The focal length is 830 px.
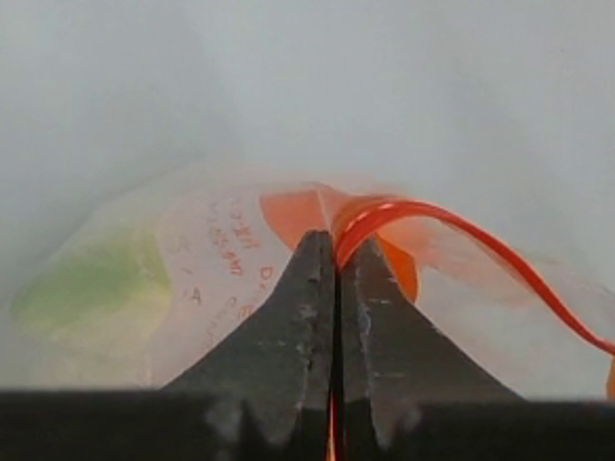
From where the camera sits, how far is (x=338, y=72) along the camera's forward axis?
47.7 cm

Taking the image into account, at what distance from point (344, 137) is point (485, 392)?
38.8 cm

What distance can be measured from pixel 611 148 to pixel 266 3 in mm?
247

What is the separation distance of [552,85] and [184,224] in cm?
27.4

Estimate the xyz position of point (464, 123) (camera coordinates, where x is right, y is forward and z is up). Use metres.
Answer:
(0.096, 0.498, 0.066)

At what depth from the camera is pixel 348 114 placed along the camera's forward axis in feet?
1.537

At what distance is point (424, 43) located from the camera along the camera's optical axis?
50.9 cm

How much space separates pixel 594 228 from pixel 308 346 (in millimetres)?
449

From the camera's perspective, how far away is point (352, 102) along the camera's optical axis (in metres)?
0.474

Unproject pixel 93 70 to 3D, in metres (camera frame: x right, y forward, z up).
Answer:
(-0.110, 0.424, 0.083)

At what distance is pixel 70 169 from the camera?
0.402m

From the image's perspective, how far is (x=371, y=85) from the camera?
482mm

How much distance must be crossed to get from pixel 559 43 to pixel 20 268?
1.240 feet

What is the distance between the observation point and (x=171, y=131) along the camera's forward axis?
427mm

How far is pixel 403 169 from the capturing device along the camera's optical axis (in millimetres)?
470

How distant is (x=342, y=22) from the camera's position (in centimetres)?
49.1

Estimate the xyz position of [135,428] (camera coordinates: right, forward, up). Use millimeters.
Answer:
(-7, 35, -8)

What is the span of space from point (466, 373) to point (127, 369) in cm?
30.4
